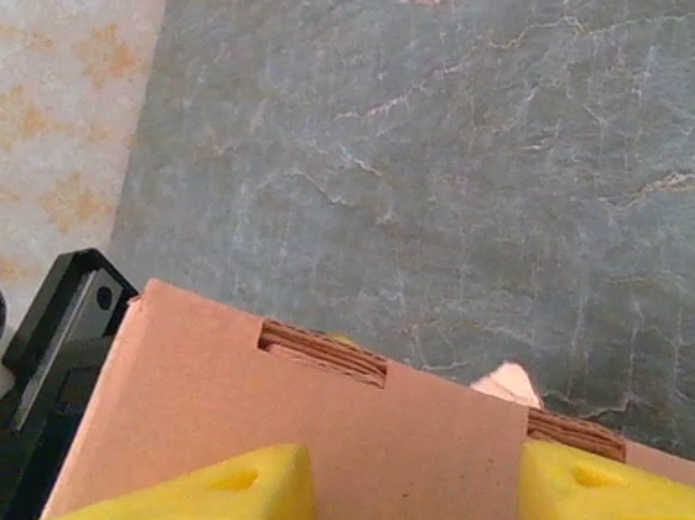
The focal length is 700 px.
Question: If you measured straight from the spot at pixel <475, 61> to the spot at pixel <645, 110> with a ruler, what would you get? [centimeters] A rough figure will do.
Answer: 8 centimeters

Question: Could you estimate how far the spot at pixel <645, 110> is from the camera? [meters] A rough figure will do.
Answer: 0.21 meters

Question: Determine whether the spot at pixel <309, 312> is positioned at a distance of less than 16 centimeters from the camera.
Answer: no

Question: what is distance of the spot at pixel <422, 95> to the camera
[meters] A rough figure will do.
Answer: 0.30 meters

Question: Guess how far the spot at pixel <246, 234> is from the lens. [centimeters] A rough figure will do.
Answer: 43 centimeters

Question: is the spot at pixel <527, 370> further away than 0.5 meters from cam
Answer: no

